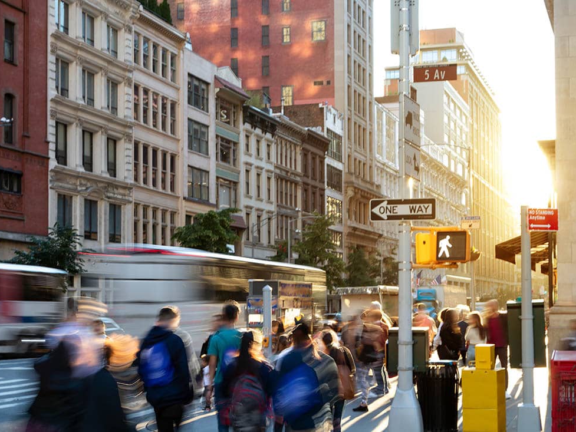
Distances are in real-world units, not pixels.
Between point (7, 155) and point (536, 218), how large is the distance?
115 feet

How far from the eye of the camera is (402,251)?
14389mm

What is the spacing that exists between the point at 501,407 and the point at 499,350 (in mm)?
6202

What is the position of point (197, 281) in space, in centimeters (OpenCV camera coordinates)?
(-272, 196, 2961)

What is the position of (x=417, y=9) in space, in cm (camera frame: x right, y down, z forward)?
(191, -304, 1457)

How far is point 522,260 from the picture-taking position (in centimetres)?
1492

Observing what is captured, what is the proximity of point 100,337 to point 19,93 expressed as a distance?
3918cm

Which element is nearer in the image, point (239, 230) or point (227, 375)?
point (227, 375)

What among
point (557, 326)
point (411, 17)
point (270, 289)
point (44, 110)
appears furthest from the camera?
point (44, 110)

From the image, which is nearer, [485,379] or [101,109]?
[485,379]

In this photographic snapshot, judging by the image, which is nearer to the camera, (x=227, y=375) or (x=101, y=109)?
(x=227, y=375)

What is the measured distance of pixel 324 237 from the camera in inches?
2814

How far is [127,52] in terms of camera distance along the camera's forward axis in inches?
2237

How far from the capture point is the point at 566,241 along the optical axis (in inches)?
797

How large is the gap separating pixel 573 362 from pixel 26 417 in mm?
8774

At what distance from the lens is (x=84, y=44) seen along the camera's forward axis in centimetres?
5234

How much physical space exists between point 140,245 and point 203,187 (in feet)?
115

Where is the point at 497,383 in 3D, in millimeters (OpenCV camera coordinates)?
(3195, 2549, 15020)

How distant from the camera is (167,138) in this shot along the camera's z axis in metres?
61.3

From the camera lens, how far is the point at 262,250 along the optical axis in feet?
239

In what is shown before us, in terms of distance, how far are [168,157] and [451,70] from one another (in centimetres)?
4871

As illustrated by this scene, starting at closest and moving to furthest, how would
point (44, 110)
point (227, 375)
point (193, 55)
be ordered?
1. point (227, 375)
2. point (44, 110)
3. point (193, 55)

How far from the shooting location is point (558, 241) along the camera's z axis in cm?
2033
